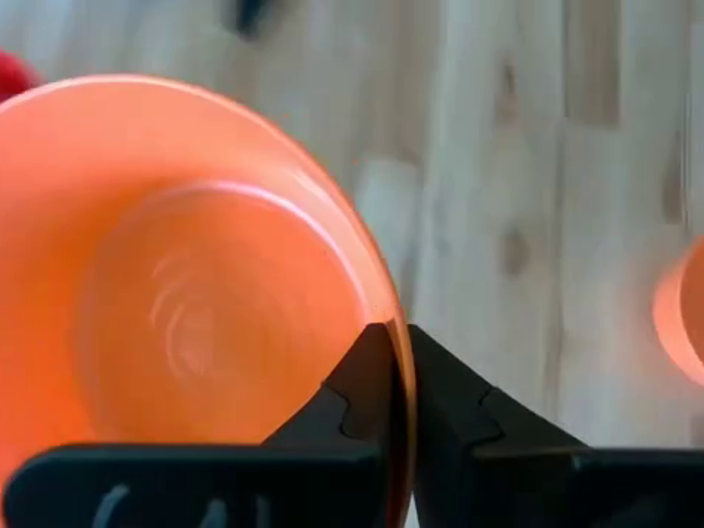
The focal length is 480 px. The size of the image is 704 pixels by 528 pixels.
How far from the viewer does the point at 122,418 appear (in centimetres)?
14.3

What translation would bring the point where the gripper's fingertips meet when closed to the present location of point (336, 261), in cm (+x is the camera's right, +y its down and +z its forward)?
(-1.5, -2.1, 1.8)

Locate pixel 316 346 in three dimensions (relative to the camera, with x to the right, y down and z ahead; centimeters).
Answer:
(-1.0, 2.3, 13.1)

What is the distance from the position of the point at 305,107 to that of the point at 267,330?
25.2 cm

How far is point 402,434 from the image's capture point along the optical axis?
84 millimetres

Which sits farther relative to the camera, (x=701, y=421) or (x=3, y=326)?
(x=701, y=421)

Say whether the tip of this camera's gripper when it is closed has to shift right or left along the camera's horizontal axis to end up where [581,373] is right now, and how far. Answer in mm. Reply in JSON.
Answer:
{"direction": "right", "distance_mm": 137}

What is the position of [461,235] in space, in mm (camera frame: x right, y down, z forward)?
(75, -20, 326)

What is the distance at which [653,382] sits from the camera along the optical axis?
0.301 meters

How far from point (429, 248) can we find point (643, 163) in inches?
6.54

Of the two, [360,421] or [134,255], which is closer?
[360,421]

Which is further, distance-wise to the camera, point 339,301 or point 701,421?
point 701,421

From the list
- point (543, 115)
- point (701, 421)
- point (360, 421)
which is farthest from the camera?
point (543, 115)

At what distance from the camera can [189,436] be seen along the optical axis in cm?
13.9

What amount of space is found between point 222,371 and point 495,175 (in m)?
0.258

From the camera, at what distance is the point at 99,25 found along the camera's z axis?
1.201ft

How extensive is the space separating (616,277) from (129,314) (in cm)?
30.1

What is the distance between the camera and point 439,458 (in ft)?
0.233

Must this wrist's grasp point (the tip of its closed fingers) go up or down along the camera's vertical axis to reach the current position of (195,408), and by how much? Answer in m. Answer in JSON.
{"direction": "down", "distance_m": 0.022}

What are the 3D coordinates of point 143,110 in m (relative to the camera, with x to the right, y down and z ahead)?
(-0.048, -0.035, 0.108)

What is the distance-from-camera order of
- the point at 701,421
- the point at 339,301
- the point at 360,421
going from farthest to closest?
1. the point at 701,421
2. the point at 339,301
3. the point at 360,421

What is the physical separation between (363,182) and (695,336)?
24.1cm

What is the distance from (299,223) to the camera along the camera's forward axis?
130 mm

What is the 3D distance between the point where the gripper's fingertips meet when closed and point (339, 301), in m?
0.026

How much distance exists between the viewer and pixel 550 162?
0.335 m

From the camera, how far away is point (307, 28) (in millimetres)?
362
